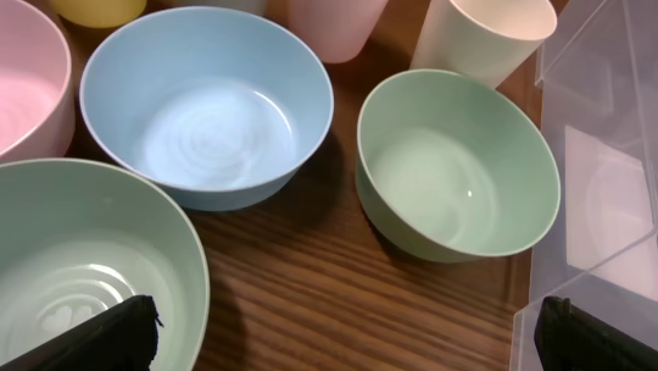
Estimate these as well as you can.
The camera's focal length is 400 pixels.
The camera's distance to the spot at (16, 256) comes out to 0.18 meters.
In this photo, of the spot at (480, 65) and the spot at (330, 360), the one closer to the camera is the spot at (330, 360).
The range from the camera to the spot at (291, 324) is 0.19 meters.
A straight line from the spot at (16, 256) to the spot at (291, 324) would be 0.13 meters long.
Measured from the camera, the closer of the spot at (377, 53) and the spot at (240, 165) is the spot at (240, 165).
The distance between the lens and the spot at (444, 288) is 0.22 meters.
